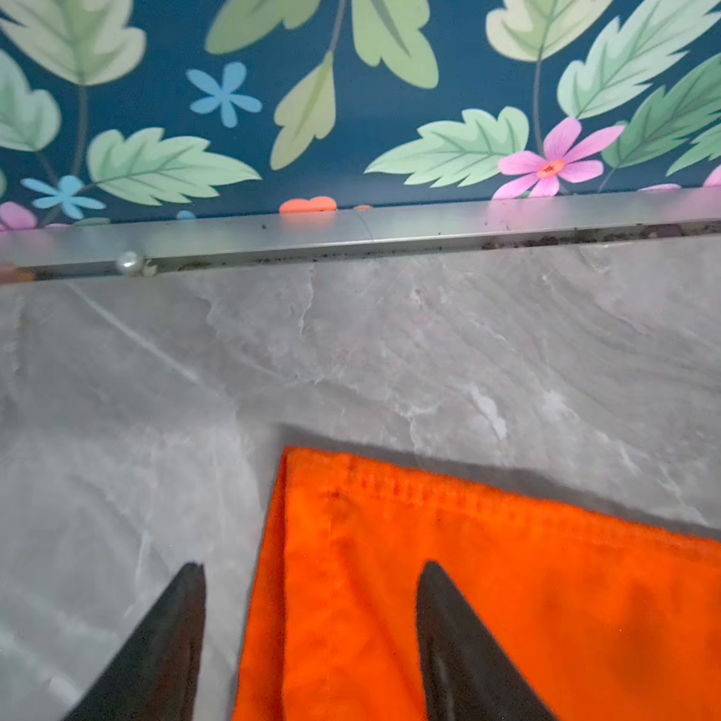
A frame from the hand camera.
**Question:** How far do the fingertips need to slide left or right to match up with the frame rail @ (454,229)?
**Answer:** right by 82 millimetres

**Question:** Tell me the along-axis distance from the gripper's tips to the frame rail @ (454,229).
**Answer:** 177 millimetres

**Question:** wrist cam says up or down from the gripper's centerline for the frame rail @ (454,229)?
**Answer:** up

